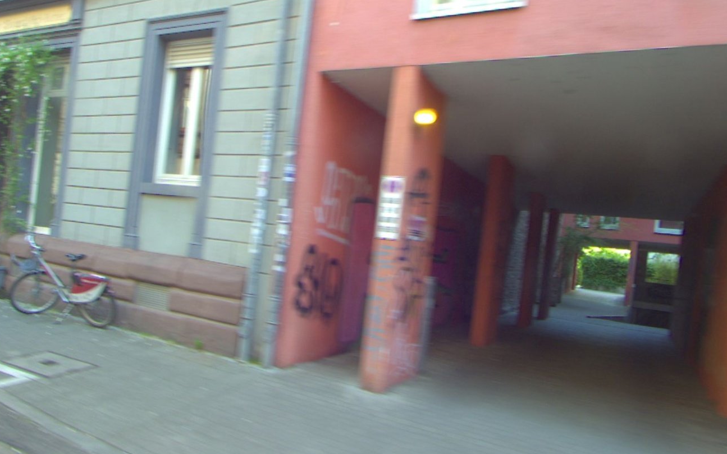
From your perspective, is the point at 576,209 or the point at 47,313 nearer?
the point at 47,313

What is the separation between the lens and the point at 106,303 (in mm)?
6912

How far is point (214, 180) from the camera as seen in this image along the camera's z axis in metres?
6.48

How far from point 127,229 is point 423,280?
3902 millimetres

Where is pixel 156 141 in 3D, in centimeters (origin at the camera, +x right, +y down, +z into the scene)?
(-276, -110, 719)

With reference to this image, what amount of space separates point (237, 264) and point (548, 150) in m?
4.95

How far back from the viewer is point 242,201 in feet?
20.6

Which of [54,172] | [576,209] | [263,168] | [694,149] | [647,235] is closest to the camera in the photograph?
[263,168]

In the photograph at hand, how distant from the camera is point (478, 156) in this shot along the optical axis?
959 cm

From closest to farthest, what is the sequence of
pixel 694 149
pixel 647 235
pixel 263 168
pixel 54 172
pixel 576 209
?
pixel 263 168
pixel 694 149
pixel 54 172
pixel 576 209
pixel 647 235

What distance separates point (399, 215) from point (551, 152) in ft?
13.7

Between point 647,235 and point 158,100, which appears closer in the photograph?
point 158,100

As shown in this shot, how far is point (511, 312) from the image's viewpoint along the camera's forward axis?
16853mm

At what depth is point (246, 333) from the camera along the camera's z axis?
5869 millimetres

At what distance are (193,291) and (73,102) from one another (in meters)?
3.53

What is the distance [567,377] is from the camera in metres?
7.53

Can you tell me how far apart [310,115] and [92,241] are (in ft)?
12.1

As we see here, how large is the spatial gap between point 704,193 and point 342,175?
7.71 m

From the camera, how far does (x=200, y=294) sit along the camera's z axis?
20.9 feet

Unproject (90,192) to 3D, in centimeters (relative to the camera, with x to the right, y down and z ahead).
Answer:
(-382, -47, 743)

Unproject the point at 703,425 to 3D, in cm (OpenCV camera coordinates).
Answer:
(348, 197, 601)

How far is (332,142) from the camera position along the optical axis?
6.34 metres

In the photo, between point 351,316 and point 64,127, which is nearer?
point 351,316
